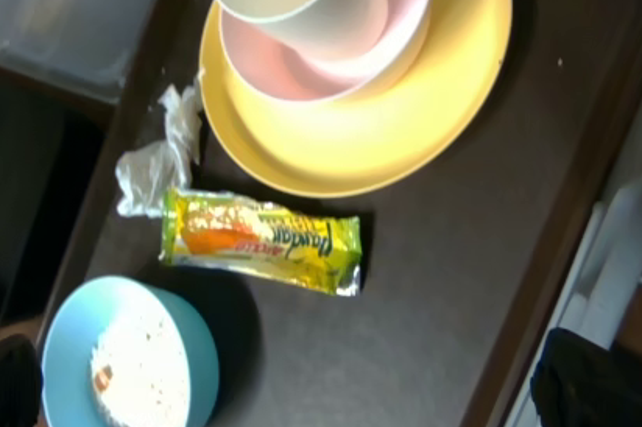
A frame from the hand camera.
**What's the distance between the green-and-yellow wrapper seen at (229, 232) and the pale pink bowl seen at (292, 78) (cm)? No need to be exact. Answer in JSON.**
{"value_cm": 10}

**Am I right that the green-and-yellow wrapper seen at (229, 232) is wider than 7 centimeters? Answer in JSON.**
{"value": false}

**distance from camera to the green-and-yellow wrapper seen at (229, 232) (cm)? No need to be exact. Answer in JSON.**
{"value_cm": 31}

